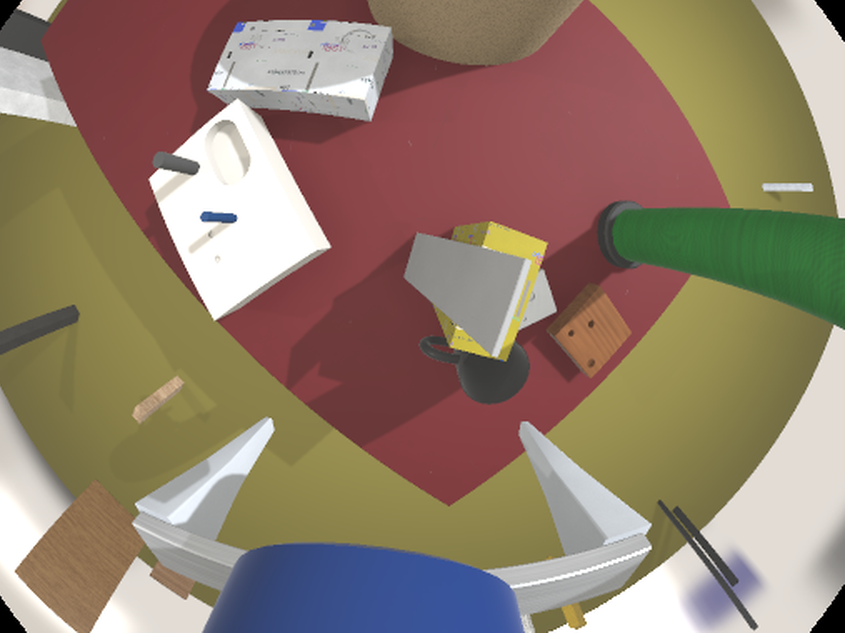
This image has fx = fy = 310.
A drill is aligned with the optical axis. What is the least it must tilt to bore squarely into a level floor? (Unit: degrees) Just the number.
15
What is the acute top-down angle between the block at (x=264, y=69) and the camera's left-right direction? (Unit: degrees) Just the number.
15
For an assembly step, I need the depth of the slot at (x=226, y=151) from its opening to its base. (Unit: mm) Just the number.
16
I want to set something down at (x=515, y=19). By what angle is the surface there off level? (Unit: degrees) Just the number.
89
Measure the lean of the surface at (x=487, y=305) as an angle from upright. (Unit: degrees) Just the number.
13
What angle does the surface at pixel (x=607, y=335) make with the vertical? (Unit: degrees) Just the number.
90
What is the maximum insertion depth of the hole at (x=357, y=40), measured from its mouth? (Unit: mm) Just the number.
3
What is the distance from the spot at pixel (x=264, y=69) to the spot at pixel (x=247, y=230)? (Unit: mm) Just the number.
177
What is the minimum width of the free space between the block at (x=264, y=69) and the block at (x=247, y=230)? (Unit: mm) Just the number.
11
